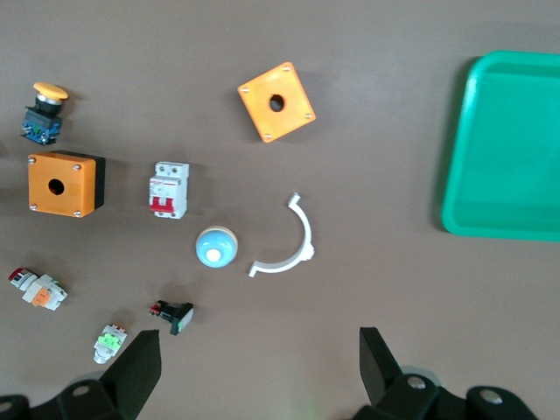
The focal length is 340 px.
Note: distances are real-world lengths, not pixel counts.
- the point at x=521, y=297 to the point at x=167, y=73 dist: 26.8 inches
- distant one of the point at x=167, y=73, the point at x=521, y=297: the point at x=521, y=297
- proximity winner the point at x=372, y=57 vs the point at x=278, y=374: the point at x=372, y=57
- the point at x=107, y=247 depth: 21.4 inches
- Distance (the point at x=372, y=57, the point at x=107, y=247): 19.6 inches
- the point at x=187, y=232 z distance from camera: 21.2 inches
